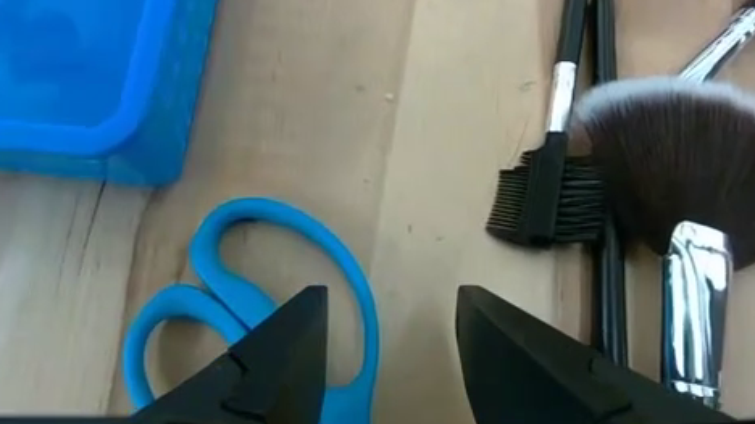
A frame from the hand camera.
Which horizontal direction in the frame leads the blue-handled scissors near (x=231, y=308) to the blue basket near (x=18, y=26)?
left
In which vertical direction within the image would the gripper move toward the blue basket near (x=18, y=26)?
up
If someone slid the blue-handled scissors near (x=231, y=308) over to the blue basket near (x=18, y=26), would it travel up or down in the frame?
up
